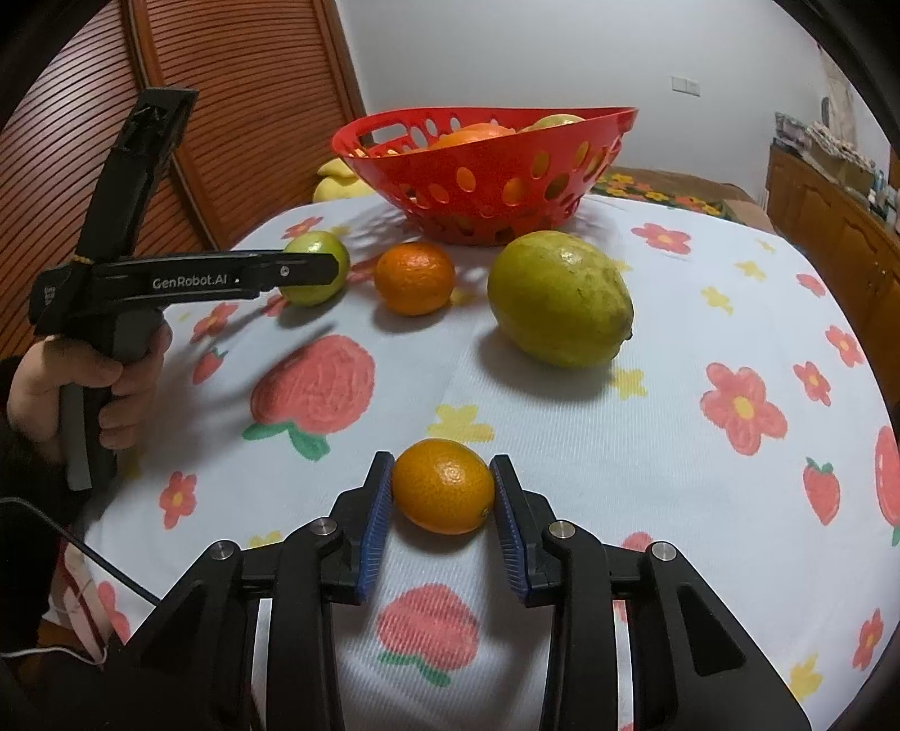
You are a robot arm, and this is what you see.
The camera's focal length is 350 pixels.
Q: left or right: which way does the red basket located at (490, 186) go to reach the slatted wooden door located at (225, 113)?
A: Left
Q: The red basket located at (490, 186) is the goal: which vertical direction on screen gets the small orange located at (443, 487) there?
A: Up
Q: Given the small orange located at (443, 487), is the yellow-green fruit located at (560, 298) down or up from it in the picture?
A: Up
Q: Pretend the robot grabs the small orange located at (443, 487) and brings it to the slatted wooden door located at (225, 113). Does the gripper carry it left or right in the frame?
A: Left
Q: From the viewpoint of the camera, is the slatted wooden door located at (225, 113) to the right or left of the yellow-green fruit located at (560, 298)?
A: Left
